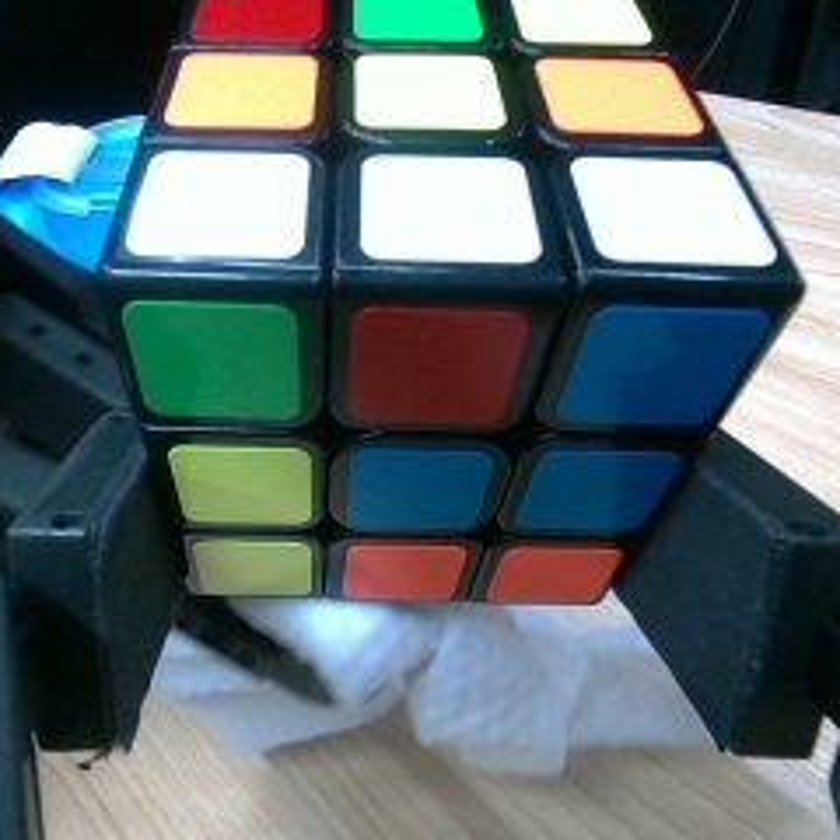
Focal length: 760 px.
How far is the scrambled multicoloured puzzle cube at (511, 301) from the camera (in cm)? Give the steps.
Real span ≈ 5.0 cm
Opposite edges: (106, 301), (796, 301)
Apparent span = 796 − 106 = 690 px
Depth = focal length × real span / apparent span = 760 × 5.0 / 690 = 5.5 cm
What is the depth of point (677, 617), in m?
0.079
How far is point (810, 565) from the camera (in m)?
0.063
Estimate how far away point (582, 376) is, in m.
0.062
